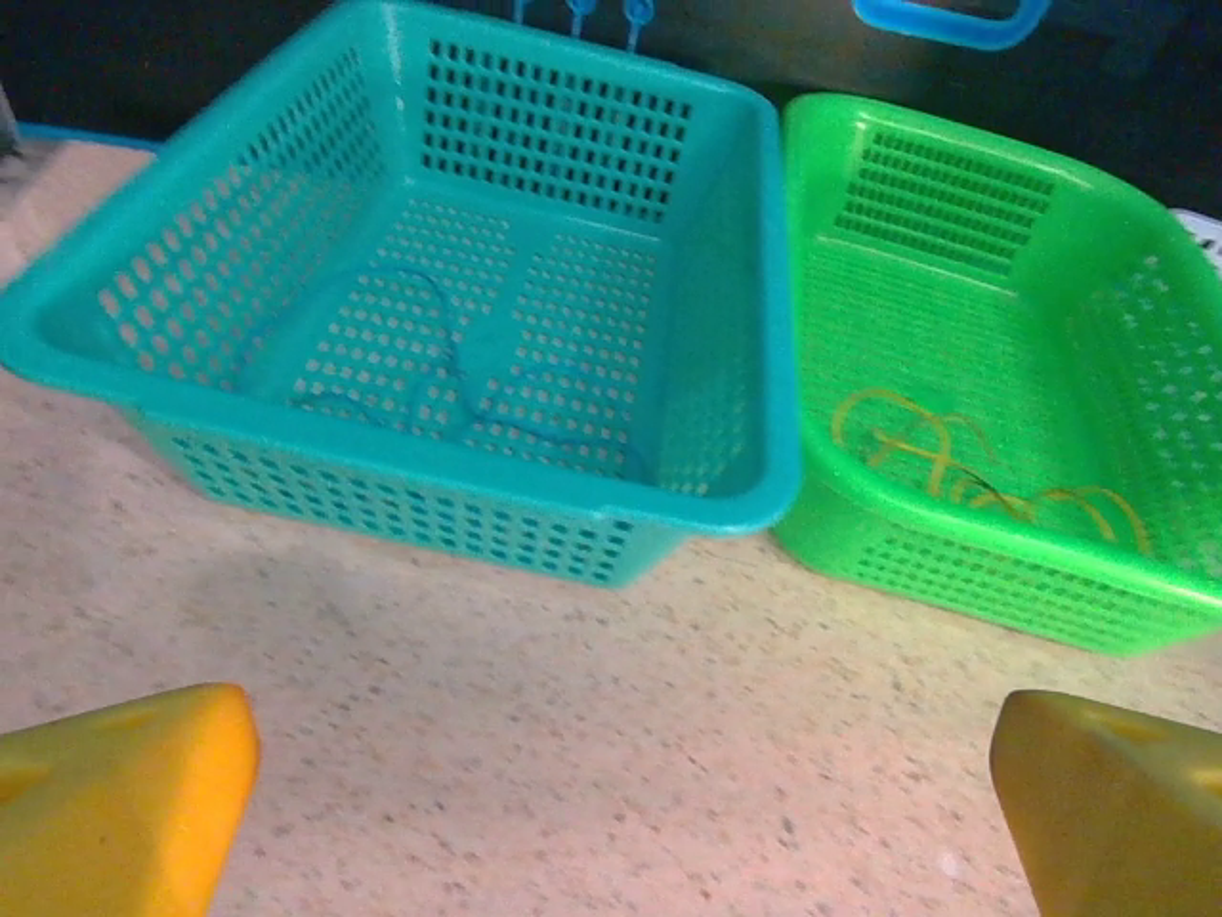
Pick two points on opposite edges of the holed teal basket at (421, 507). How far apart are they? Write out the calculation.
Real size ≈ 26.0 cm
Edge pixels: (104, 203), (793, 359)
Apparent size = √((793 - 104)² + (359 - 203)²) = 706 px
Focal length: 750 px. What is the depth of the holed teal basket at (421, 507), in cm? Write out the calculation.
Depth = focal length × real size / apparent size = 750 × 26.0 / 706 = 27.6 cm
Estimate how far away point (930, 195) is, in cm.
52.7
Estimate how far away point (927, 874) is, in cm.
27.3
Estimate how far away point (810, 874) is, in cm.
26.5
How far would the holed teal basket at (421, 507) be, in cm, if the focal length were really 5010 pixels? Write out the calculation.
Depth = focal length × real size / apparent size = 5010 × 26.0 / 706 = 184.5 cm
